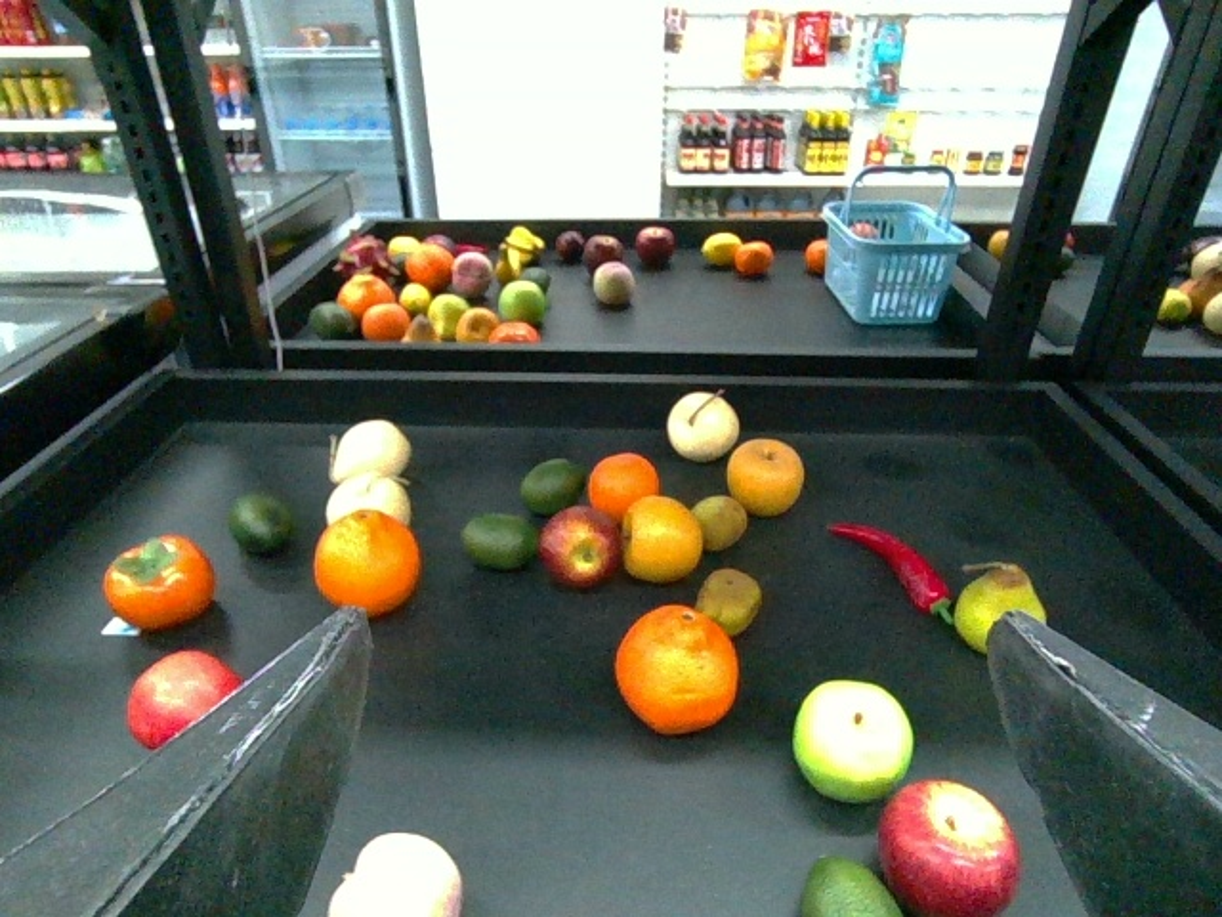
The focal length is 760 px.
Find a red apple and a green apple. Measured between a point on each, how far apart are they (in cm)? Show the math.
Red apple: pixel (948, 845), depth ≈ 46.6 cm
Green apple: pixel (852, 740), depth ≈ 54.0 cm
Gap in the image plane ≈ 5.3 cm
Depth gap = 54.0 - 46.6 = 7.4 cm
Distance = sqrt(gap in the image plane^2 + depth gap^2) = sqrt(5.3^2 + 7.4^2) = 9.1 cm
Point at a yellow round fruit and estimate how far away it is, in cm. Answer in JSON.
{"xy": [659, 535], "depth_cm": 74.7}
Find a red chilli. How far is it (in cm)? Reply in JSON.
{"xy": [892, 562], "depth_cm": 79.3}
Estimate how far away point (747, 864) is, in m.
0.516
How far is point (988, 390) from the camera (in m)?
1.045
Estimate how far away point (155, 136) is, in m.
0.861
